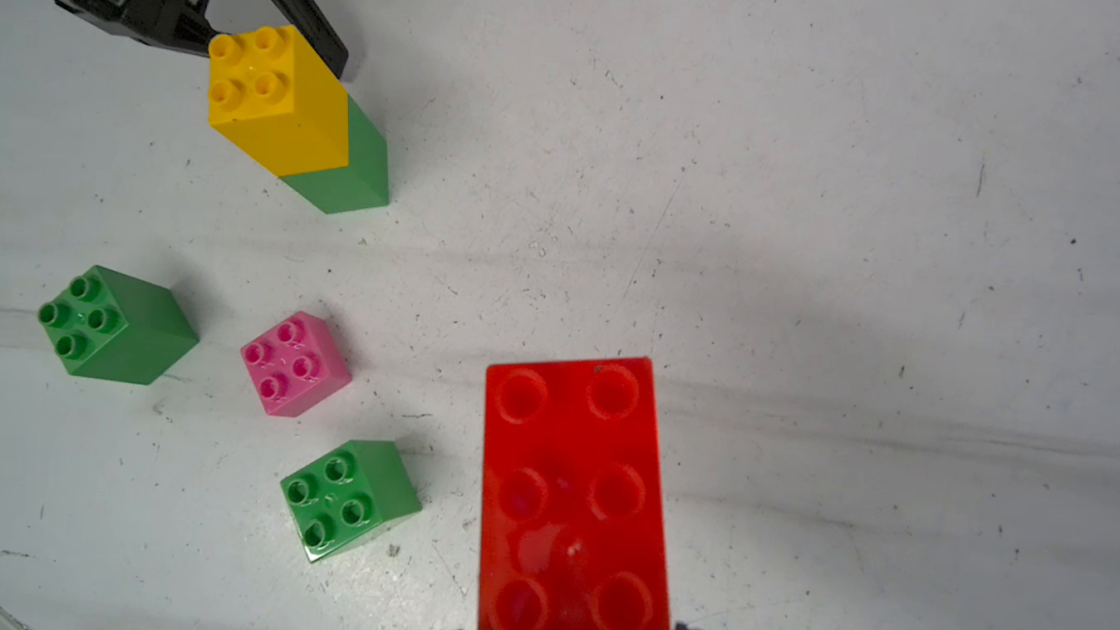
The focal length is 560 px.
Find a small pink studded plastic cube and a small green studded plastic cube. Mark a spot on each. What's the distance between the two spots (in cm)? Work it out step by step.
Small pink studded plastic cube: at (295, 360), depth ≈ 23.3 cm
Small green studded plastic cube: at (351, 491), depth ≈ 20.6 cm
Difference across the image ≈ 5.6 cm
Depth difference = 23.3 - 20.6 = 2.7 cm
Distance = √(difference across the image² + depth difference²) = √(5.6² + 2.7²) = 6.2 cm
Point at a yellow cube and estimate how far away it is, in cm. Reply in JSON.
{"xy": [278, 100], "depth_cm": 19.4}
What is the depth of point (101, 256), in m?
0.277
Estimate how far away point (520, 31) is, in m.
0.275
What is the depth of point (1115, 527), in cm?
21.5
